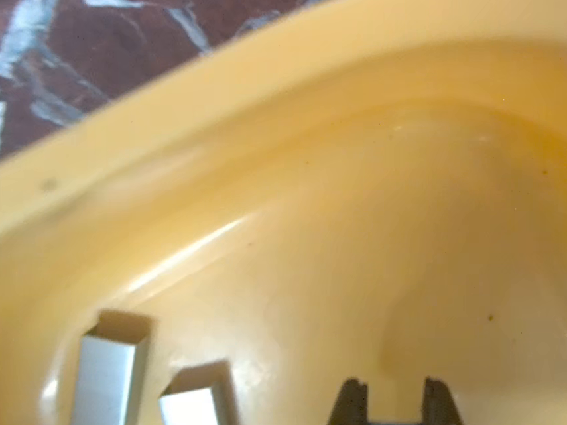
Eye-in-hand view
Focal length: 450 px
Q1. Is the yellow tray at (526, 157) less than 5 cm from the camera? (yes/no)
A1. No.

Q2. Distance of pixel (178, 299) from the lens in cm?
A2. 11.8 cm.

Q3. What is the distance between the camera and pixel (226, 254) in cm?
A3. 11.3 cm.

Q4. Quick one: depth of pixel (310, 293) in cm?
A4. 11.1 cm.

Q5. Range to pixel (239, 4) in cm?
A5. 10.4 cm.

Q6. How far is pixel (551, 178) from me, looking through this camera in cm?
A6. 9.1 cm.

